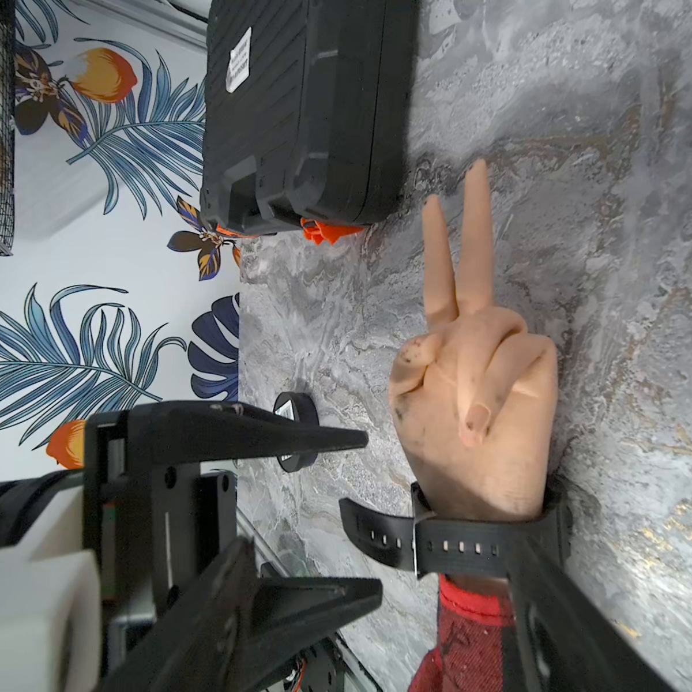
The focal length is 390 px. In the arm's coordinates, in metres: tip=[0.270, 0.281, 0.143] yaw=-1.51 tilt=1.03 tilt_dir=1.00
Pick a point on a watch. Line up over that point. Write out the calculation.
Watch: at (426, 544)
Where the gripper would land: (627, 474)
Gap right in the picture ≈ -0.041 m
Gap up in the picture ≈ -0.023 m
Picture right, in the arm's axes = (cos(yaw), sin(yaw)) = (cos(-1.51), sin(-1.51)) = (0.061, -0.998)
Picture up, in the arm's axes = (-sin(yaw), cos(yaw)) = (0.998, 0.061)
Move = gap right · picture right + gap up · picture up = -0.041 · (0.061, -0.998) + (-0.023) · (0.998, 0.061) = (-0.025, 0.040) m
New position = tip + move = (0.270, 0.281) + (-0.025, 0.040) = (0.245, 0.321) m
Length of the move = √((-0.025)² + 0.040²) = 0.047 m
Lined up before the move (within 0.02 m)? 0.047 ≥ 0.02, so no
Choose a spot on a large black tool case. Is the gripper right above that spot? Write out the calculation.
Large black tool case: at (311, 63)
Where the gripper would land: (627, 474)
Gap right in the picture ≈ -0.154 m
Gap up in the picture ≈ 0.236 m
Picture right, in the arm's axes = (cos(yaw), sin(yaw)) = (cos(-1.51), sin(-1.51)) = (0.061, -0.998)
Picture up, in the arm's axes = (-sin(yaw), cos(yaw)) = (0.998, 0.061)
Move = gap right · picture right + gap up · picture up = -0.154 · (0.061, -0.998) + 0.236 · (0.998, 0.061) = (0.226, 0.168) m
New position = tip + move = (0.270, 0.281) + (0.226, 0.168) = (0.496, 0.449) m
Length of the move = √(0.226² + 0.168²) = 0.282 m
Lined up (within 0.02 m)? 0.282 ≥ 0.02, so no
